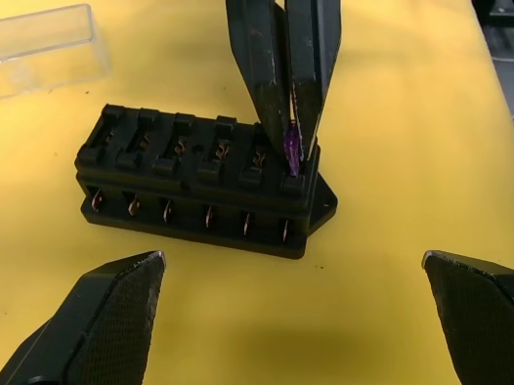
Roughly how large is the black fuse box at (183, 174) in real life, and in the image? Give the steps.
Real size ≈ 9.9 cm
Edge pixels: (77, 156), (336, 201)
Apparent size = √((336 - 77)² + (201 - 156)²) = 263 px
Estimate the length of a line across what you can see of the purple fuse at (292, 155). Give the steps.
Real size ≈ 1.8 cm
Edge pixels: (292, 121), (292, 175)
Apparent size = 175 - 121 = 54 px
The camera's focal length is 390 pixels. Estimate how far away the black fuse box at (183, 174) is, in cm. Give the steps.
Distance from the camera = focal length · real size / apparent size = 390 · 9.9 / 263 = 14.7 cm
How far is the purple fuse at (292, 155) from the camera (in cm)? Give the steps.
Distance from the camera = focal length · real size / apparent size = 390 · 1.8 / 54 = 13.0 cm
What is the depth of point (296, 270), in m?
0.15
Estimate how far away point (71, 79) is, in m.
0.21
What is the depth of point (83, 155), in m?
0.14
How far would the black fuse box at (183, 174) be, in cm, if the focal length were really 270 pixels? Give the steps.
Distance from the camera = focal length · real size / apparent size = 270 · 9.9 / 263 = 10.2 cm
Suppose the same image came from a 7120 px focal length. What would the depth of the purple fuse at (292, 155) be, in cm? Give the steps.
Distance from the camera = focal length · real size / apparent size = 7120 · 1.8 / 54 = 237.3 cm
